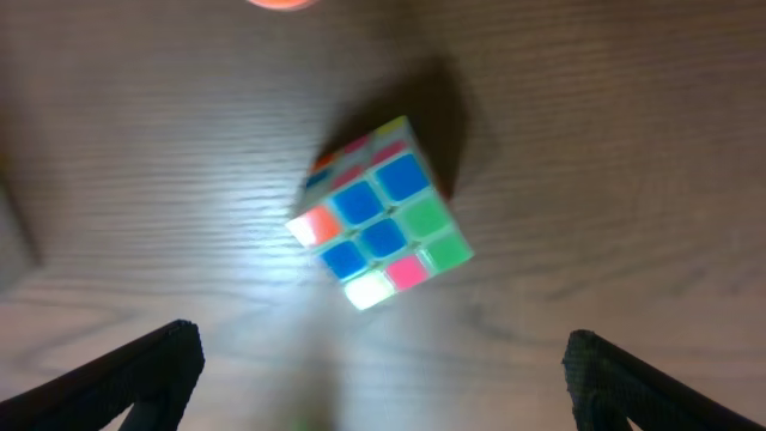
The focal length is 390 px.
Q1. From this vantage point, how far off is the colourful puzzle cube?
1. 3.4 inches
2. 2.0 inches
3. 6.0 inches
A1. 3

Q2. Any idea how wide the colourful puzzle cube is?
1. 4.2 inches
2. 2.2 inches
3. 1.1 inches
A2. 2

